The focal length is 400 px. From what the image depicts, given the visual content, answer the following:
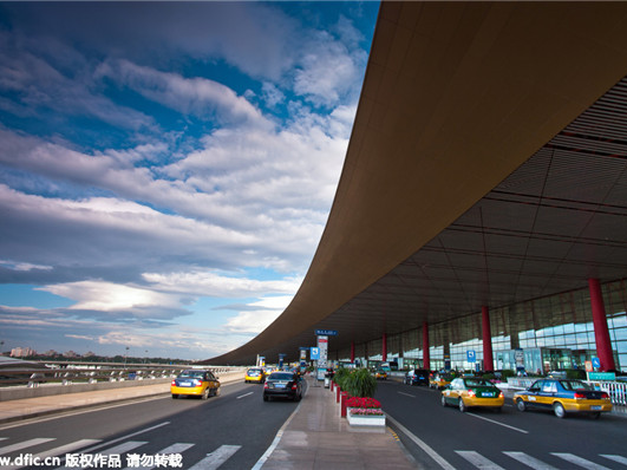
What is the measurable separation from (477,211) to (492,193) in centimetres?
225

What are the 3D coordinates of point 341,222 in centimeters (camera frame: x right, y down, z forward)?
(211, -91, 2964)

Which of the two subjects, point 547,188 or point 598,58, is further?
point 547,188

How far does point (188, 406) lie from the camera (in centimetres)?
1683

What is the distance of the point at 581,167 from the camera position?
49.5 ft

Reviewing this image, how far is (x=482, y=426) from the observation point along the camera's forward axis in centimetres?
1296

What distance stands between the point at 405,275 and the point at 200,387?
19956 millimetres

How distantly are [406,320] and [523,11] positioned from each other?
56.4m

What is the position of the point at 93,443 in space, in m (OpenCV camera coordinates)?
(-4.61, 4.39, 8.63)

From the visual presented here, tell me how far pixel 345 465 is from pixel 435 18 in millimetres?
11293

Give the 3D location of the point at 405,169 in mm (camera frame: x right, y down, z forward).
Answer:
(4362, -3090, 18888)

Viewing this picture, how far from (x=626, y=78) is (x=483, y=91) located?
3.75m

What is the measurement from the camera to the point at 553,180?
641 inches

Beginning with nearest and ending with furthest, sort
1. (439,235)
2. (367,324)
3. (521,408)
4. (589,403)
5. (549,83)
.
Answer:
(549,83), (589,403), (521,408), (439,235), (367,324)

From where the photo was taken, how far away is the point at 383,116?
1615 cm

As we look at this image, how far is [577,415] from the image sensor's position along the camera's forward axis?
1711cm

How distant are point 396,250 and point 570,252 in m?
11.0

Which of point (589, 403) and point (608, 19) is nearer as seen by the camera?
point (608, 19)

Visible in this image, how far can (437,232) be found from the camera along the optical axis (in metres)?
23.4

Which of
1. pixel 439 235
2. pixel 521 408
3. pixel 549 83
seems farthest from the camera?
pixel 439 235

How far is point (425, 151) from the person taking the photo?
16890 millimetres

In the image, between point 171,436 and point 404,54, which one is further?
point 404,54

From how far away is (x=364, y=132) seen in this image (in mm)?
17984
